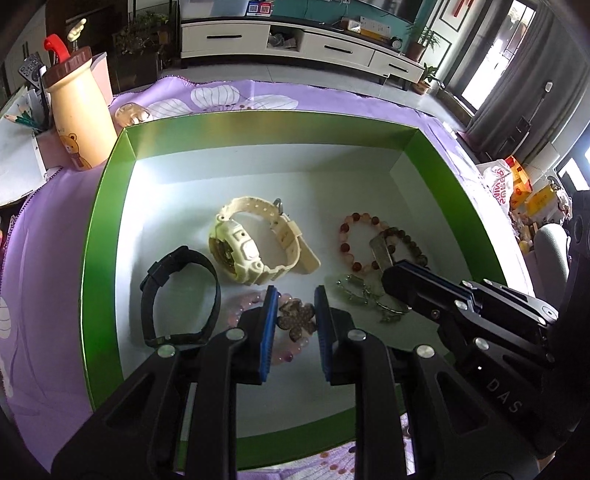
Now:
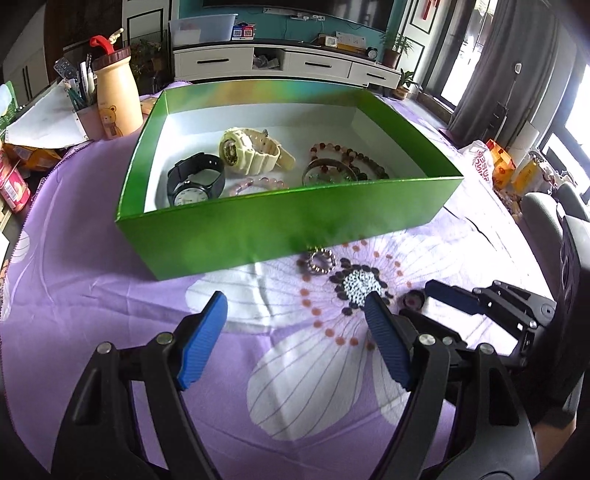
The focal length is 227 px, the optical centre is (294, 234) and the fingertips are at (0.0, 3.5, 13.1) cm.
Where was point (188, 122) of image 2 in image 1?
[167, 168]
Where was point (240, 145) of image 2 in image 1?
[241, 260]
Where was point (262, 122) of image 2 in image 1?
[274, 166]
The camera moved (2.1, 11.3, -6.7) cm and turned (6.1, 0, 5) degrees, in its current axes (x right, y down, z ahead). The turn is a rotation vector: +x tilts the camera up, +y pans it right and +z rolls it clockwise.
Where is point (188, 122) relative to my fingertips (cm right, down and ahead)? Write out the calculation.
In image 1: (167, 168)
Lens distortion: too large to triangulate
Estimated depth ≈ 24.0 cm
Right of the camera ≈ -13.5 cm
Down from the camera ≈ -14.1 cm
Offset = (right, down, depth) − fingertips = (-13.5, -14.1, 24.0) − (0.0, 3.5, 13.1) = (-13.5, -17.6, 10.9) cm
Would closing now pinch that exact spot? no
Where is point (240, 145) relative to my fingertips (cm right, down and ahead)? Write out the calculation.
In image 1: (241, 260)
Lens distortion: small
Corrected for the turn = (241, 260) rotated by (-6.1, 0, -5) degrees = (244, 290)
Parallax in y = 290 − 145 = 145 px
Pixels from centre = 290 − 234 = 56 px
Depth = (focal length × move down − pixels from centre × move ahead) ÷ parallax = (227 × 11.3 − 56 × (-6.7)) ÷ 145 = (2565.1 − (-375.2)) ÷ 145 = 2940.3 ÷ 145 = 20.3 cm
Right of the camera ≈ -5.2 cm
Down from the camera ≈ -8.5 cm
Offset = (right, down, depth) − fingertips = (-5.2, -8.5, 20.3) − (0.0, 3.5, 13.1) = (-5.2, -12.0, 7.2) cm
Would closing now pinch that exact spot? no
